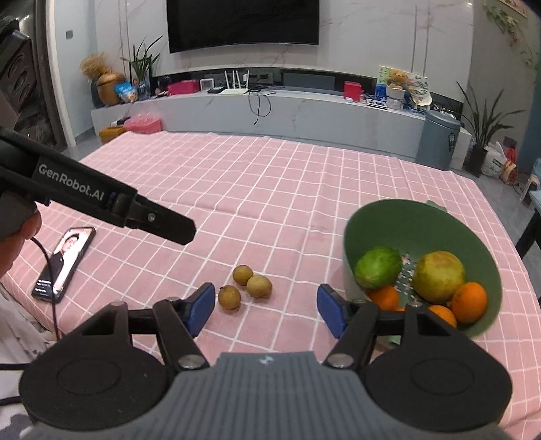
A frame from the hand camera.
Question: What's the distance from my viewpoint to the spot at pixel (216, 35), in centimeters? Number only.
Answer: 141.8

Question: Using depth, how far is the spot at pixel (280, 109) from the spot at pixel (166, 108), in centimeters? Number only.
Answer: 90.5

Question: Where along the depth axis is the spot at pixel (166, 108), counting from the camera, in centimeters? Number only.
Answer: 172.0

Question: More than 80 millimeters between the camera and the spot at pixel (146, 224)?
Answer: Yes

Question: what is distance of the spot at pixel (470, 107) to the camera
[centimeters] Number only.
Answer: 124.9

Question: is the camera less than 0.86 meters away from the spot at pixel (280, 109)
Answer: No

